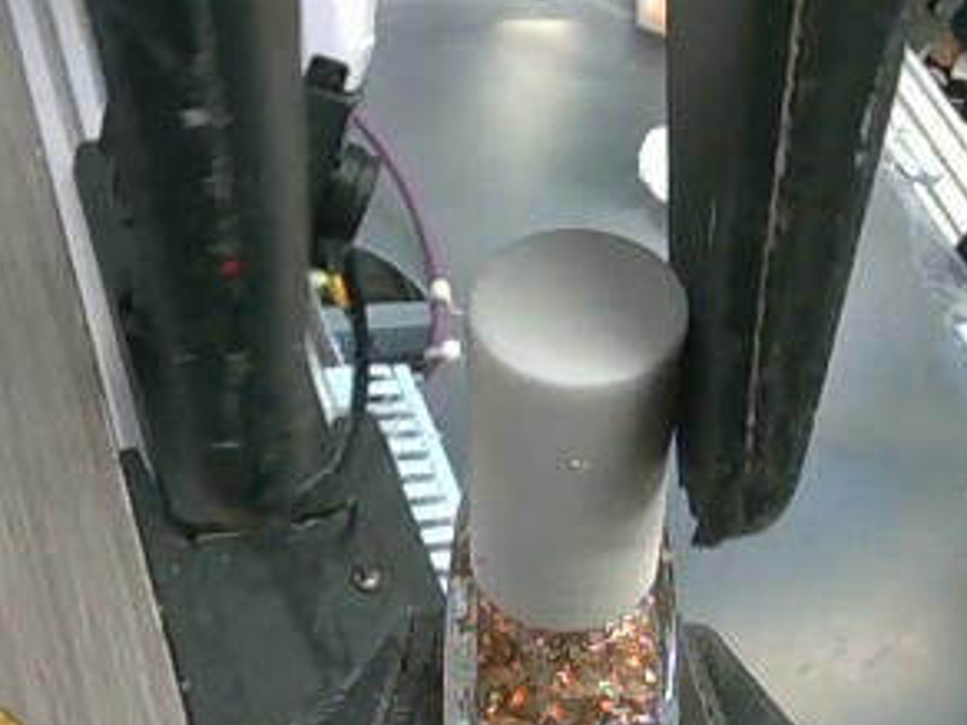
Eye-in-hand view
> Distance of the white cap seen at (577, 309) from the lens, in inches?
3.4 in
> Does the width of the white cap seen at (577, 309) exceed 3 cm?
No
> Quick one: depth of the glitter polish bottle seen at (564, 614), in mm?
102 mm
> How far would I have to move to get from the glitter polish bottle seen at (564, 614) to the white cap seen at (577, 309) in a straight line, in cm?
2.6 cm
